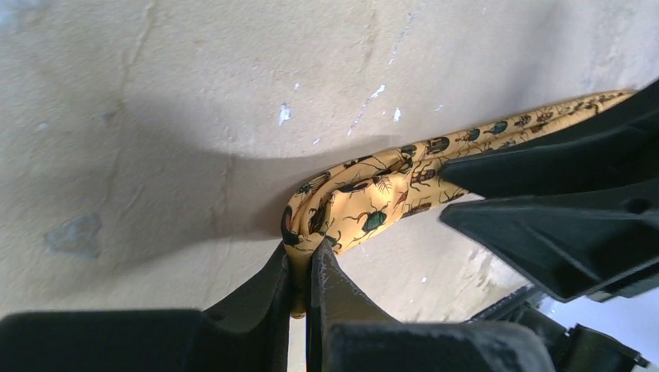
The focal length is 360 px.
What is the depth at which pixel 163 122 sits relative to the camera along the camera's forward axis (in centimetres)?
11.7

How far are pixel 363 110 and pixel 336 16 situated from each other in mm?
46

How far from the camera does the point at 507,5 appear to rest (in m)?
0.213

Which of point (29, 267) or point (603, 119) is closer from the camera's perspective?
point (29, 267)

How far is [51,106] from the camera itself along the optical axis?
9.7 cm

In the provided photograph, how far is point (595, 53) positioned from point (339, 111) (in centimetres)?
31.5

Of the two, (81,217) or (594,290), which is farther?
(594,290)

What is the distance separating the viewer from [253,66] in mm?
129

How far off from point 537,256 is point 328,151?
12.4cm

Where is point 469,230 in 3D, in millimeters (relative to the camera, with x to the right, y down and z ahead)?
(74, 23, 187)

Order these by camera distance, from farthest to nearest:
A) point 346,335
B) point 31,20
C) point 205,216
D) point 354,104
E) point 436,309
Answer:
1. point 436,309
2. point 354,104
3. point 205,216
4. point 31,20
5. point 346,335

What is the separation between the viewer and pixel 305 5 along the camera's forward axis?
132 mm

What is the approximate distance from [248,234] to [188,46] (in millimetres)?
82

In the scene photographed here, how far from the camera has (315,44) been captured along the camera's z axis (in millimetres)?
141

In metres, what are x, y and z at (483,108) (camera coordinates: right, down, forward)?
(0.106, -0.053, 0.245)

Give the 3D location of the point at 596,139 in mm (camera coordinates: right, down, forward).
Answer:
(134, -23, 178)

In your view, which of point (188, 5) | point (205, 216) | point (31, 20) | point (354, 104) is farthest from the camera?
point (354, 104)

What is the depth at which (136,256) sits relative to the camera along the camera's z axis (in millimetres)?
130

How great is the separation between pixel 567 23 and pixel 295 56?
25.0 cm

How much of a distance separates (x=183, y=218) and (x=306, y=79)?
0.242ft

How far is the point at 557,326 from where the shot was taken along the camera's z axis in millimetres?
484

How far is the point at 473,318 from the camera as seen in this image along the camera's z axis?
1.34 inches

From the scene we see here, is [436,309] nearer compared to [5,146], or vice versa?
[5,146]
